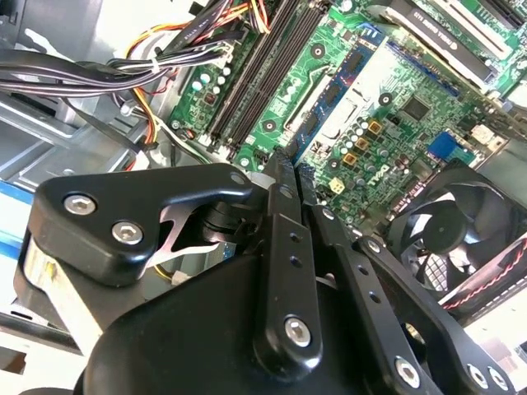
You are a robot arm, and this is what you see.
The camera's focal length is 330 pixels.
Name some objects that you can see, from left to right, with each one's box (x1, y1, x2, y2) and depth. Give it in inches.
- black cable bundle: [0, 0, 242, 97]; 7.2 in
- green motherboard: [170, 0, 527, 234]; 10.9 in
- black cooling fan: [387, 160, 527, 300]; 9.1 in

